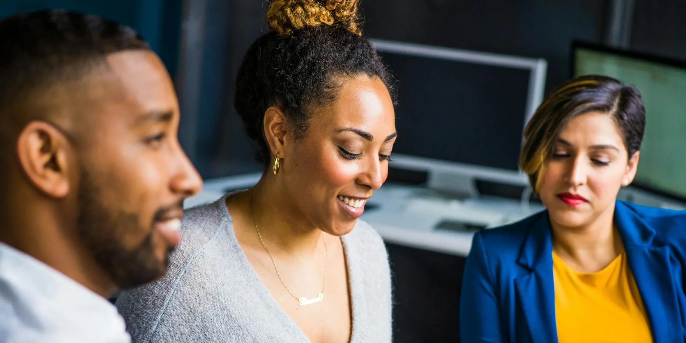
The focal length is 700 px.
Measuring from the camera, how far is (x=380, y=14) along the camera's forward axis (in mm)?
3189

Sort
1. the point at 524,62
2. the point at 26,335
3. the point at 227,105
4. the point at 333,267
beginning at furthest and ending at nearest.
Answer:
the point at 227,105 → the point at 524,62 → the point at 333,267 → the point at 26,335

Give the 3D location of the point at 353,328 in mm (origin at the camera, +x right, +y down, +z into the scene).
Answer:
(20, 298, 1336)

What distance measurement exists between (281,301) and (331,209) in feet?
0.68

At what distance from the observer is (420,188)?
3.09 meters

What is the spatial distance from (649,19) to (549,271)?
5.66 feet

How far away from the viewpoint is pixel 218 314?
1218 mm

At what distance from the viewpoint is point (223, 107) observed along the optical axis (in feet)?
10.6

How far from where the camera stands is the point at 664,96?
2.30 metres

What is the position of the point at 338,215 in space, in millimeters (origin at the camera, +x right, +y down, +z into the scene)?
(-7, 77, 1230)

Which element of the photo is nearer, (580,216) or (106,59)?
(106,59)

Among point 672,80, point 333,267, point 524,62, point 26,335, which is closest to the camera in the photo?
point 26,335

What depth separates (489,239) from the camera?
65.0 inches

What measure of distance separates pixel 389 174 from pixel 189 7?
1178 mm

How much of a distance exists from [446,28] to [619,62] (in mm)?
867

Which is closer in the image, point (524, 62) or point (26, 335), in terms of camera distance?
point (26, 335)

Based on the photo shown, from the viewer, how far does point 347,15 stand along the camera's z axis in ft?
4.35

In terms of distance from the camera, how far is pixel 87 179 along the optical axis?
688 mm

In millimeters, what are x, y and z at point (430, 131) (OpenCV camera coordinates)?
(361, -163, 2895)

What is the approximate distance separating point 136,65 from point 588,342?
1.17m

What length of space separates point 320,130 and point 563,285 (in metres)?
0.72

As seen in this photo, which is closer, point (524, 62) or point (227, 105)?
point (524, 62)

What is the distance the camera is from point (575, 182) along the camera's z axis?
1.50 m
